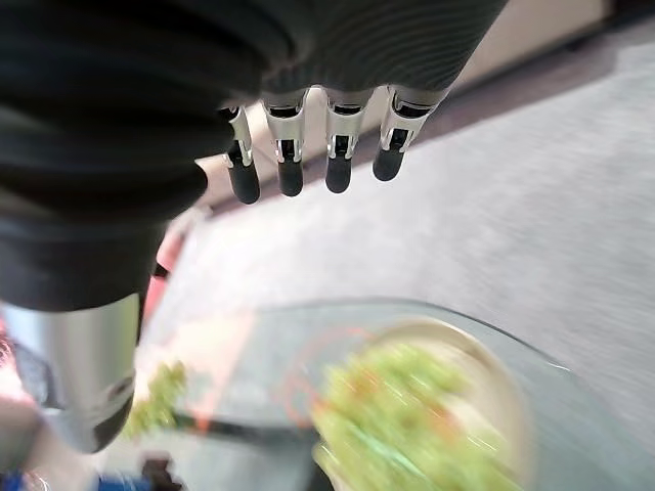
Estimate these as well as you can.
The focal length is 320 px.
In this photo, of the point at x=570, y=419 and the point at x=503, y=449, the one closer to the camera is the point at x=503, y=449.
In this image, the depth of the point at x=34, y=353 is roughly 6.7cm.
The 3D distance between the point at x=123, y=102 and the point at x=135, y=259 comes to 3.0cm.
